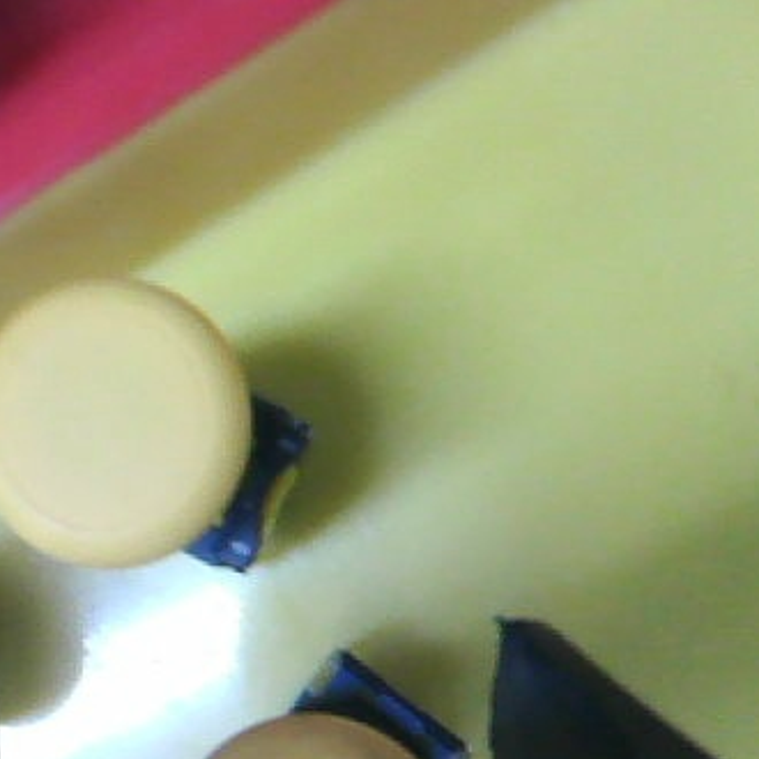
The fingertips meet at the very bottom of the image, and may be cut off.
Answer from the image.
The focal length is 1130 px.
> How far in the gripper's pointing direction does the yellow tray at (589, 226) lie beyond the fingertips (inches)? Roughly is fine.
approx. 5 inches
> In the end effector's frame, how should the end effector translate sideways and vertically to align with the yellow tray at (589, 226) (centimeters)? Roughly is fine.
6 centimeters to the right and 3 centimeters up
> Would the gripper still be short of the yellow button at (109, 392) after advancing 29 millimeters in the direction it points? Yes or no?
yes
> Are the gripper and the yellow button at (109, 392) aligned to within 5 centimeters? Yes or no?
yes
